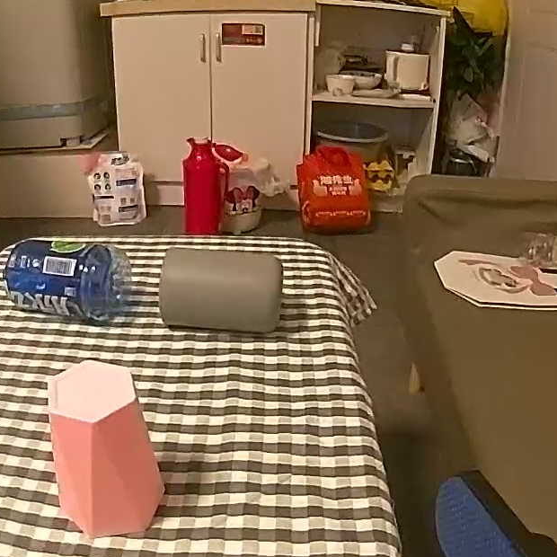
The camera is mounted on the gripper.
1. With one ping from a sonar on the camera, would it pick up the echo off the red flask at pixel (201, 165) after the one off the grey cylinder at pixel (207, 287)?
yes
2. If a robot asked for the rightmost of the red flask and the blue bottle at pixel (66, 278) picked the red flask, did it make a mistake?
no
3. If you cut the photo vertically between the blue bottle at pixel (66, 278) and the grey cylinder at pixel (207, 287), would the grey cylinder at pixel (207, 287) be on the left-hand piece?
no
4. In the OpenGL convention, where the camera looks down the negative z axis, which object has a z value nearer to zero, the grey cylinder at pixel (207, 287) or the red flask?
the grey cylinder
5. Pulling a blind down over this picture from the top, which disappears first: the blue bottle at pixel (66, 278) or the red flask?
the red flask
